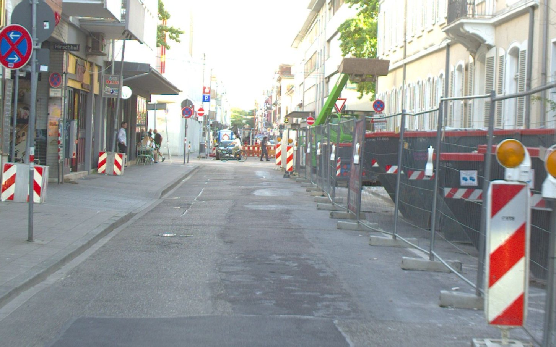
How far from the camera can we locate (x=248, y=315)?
12057 millimetres

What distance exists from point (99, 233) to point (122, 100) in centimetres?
2370

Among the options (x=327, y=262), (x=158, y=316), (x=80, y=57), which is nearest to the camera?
(x=158, y=316)

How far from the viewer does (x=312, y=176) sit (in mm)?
49794

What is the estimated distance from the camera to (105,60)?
39.8m

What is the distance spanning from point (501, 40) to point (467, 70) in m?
6.14

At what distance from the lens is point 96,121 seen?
4155 cm

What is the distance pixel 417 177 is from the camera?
21.9 metres

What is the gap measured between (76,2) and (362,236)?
11.7 meters

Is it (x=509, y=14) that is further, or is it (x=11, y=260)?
(x=509, y=14)

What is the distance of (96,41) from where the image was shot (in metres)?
39.3

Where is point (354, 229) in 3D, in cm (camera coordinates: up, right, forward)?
(-106, 147, 2516)

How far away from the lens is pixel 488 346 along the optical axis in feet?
35.0

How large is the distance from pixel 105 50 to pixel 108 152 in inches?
222

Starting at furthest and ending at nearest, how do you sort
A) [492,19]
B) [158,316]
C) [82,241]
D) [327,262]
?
[492,19] > [82,241] > [327,262] > [158,316]

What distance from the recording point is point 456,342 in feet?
35.4

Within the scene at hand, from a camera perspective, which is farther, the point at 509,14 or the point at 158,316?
the point at 509,14

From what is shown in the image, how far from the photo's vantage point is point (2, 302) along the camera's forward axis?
40.3 ft

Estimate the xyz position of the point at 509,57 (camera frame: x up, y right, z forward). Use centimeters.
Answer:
(310, 619, 3514)

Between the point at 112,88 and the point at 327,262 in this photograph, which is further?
the point at 112,88

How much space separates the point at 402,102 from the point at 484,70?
22062 mm

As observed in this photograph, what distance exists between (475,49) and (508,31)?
2906 mm

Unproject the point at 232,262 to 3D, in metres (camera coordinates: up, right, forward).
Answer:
(-1.16, -0.59, 17.09)
